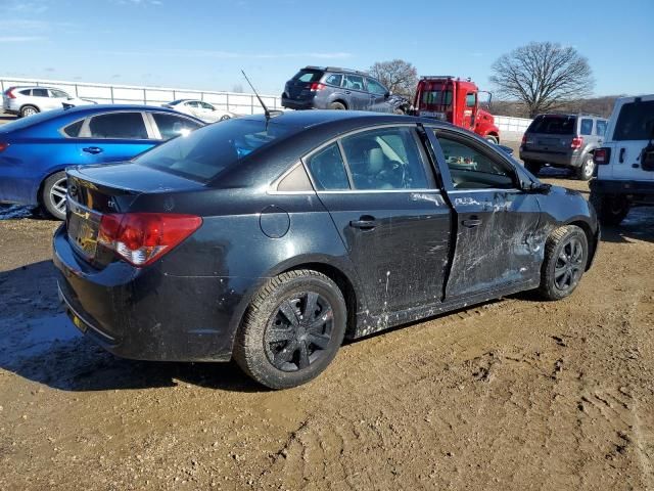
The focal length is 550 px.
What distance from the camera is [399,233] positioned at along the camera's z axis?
3.51 metres

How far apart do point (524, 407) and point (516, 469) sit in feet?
1.97

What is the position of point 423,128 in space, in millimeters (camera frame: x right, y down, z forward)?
(673, -816, 3842)

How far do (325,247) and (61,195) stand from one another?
5.13 metres

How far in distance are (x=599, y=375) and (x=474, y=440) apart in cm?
126

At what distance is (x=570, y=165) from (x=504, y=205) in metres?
11.5

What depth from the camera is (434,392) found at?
3.27 meters

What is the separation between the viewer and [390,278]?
3.53m

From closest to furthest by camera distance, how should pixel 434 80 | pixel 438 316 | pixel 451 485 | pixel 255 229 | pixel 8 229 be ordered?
pixel 451 485, pixel 255 229, pixel 438 316, pixel 8 229, pixel 434 80

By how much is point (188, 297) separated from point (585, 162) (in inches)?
552

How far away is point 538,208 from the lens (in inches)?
175

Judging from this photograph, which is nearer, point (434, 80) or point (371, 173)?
point (371, 173)

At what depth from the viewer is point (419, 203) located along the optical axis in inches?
143

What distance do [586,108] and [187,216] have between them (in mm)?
68248

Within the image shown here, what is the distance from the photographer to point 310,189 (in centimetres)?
320

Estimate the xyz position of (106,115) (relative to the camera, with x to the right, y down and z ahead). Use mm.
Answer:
(-2895, -1713, 7242)

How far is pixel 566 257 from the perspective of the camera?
484 centimetres

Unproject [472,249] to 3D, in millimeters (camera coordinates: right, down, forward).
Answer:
(1043, 26, 3947)

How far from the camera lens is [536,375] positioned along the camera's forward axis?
3535mm

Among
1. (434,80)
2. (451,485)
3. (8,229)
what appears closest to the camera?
(451,485)

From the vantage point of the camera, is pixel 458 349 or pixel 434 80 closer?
pixel 458 349

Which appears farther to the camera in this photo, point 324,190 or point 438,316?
point 438,316

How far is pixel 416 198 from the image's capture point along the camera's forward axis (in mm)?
3645
